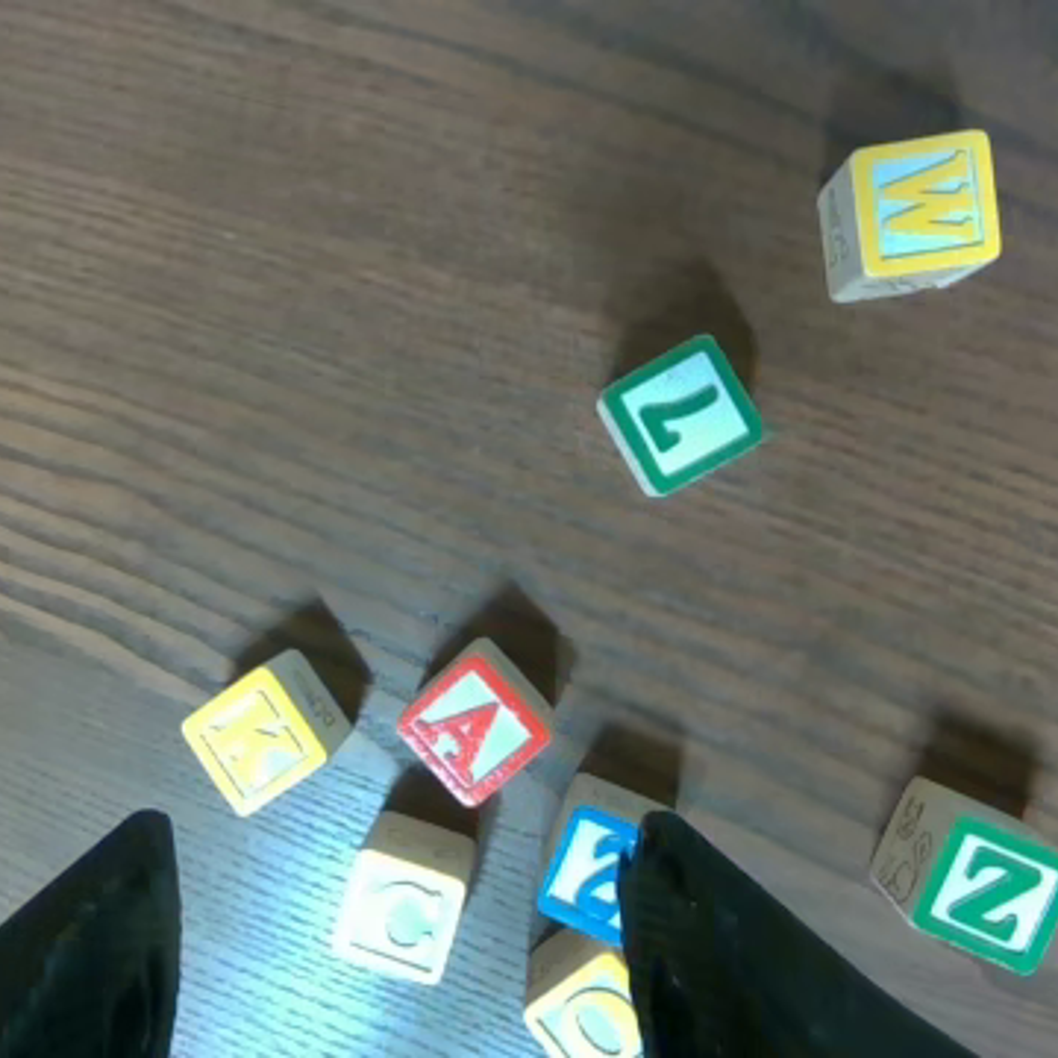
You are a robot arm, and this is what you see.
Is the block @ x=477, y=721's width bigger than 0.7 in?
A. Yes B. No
A

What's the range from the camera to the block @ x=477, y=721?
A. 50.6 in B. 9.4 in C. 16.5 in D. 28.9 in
B

